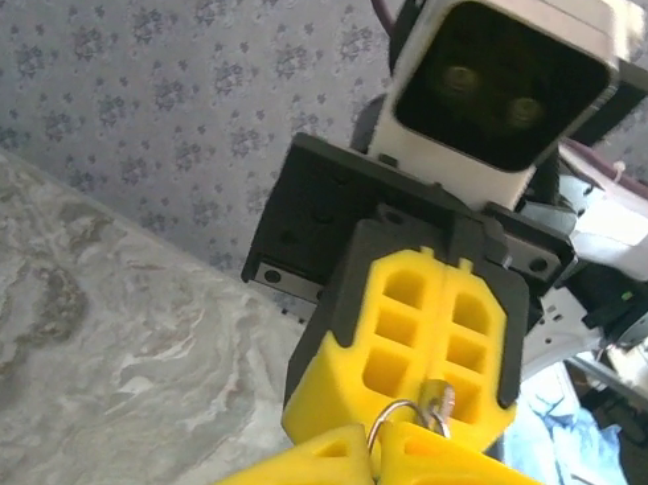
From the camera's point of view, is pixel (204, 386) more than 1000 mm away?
No
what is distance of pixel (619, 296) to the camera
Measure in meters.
0.418 m
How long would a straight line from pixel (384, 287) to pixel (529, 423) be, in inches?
33.8 in
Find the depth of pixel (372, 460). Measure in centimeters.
7.5 cm
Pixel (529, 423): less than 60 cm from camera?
No
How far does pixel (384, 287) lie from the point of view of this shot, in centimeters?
13.0 cm
